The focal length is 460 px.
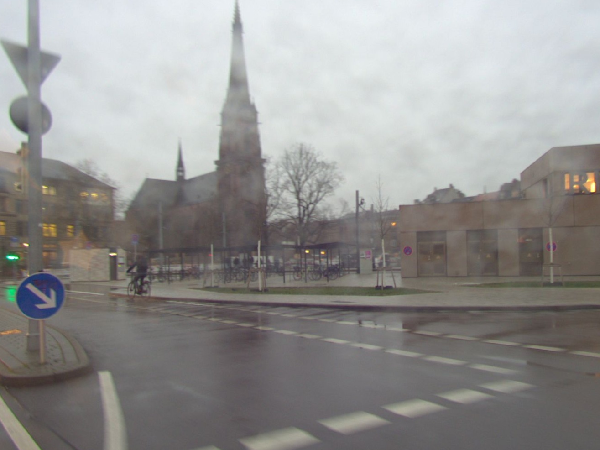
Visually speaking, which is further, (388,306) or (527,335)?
(527,335)

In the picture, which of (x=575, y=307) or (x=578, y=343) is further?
(x=578, y=343)

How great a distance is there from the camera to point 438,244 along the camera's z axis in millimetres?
28523

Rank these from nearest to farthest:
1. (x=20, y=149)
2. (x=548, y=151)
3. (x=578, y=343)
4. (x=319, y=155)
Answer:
(x=20, y=149) < (x=578, y=343) < (x=548, y=151) < (x=319, y=155)

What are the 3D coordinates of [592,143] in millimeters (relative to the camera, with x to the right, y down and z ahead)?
(17101, -4598, 26315)

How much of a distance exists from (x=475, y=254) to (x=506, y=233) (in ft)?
7.23

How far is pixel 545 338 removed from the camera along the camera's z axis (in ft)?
85.5

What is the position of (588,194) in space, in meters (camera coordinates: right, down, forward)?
(16.87, -1.75, 26.21)

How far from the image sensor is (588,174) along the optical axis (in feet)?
86.6

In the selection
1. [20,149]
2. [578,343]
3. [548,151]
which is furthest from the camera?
[548,151]

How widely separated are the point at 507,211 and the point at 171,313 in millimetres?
21948

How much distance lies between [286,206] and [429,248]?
45.9 m

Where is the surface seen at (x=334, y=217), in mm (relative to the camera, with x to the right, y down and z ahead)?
(6064, -1189, 79599)

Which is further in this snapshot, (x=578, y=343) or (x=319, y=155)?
(x=319, y=155)

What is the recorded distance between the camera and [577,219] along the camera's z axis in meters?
26.2

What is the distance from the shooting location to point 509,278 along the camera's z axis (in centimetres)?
2651

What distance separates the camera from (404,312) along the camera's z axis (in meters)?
12.6

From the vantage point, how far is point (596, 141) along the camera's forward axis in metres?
26.2

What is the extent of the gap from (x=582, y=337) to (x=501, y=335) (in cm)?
438

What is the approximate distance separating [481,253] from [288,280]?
1373cm

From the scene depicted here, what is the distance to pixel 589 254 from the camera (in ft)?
85.1

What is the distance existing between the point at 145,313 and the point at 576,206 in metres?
24.1

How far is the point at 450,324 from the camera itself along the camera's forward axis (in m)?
27.7
